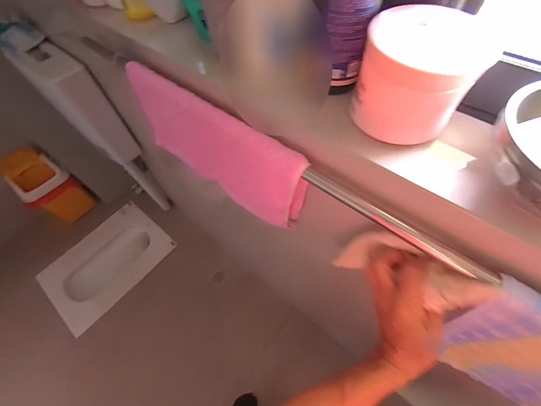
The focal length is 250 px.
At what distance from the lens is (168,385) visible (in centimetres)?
124.3

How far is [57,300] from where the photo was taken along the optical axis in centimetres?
129.8

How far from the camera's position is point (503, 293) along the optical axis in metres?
0.22

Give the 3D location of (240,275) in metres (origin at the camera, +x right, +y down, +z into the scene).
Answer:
(-0.167, 0.410, 1.412)

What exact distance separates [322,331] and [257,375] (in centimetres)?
42.0

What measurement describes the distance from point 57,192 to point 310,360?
165.9 centimetres

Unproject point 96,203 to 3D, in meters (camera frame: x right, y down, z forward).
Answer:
(-1.174, 0.004, 1.695)

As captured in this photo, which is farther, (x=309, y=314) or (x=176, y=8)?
(x=309, y=314)

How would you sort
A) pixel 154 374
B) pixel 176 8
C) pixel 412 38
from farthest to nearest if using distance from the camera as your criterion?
pixel 154 374
pixel 176 8
pixel 412 38

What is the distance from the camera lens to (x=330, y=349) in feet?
4.52

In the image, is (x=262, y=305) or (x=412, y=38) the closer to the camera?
(x=412, y=38)

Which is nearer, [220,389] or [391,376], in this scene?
[391,376]

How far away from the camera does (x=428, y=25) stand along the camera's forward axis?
8.41 inches

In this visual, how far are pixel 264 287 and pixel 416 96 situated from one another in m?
1.37

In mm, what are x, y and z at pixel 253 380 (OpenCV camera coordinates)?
(-90, 939, 1330)

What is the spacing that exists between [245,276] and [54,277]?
1.00 meters

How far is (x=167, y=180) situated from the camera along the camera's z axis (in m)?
1.34

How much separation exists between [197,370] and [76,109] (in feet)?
4.11

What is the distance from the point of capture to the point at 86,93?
736 mm

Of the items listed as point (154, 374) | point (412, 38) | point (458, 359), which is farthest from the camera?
point (154, 374)

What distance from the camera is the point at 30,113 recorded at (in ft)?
4.01

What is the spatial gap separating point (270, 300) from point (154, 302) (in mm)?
618

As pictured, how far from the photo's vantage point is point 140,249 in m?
1.42
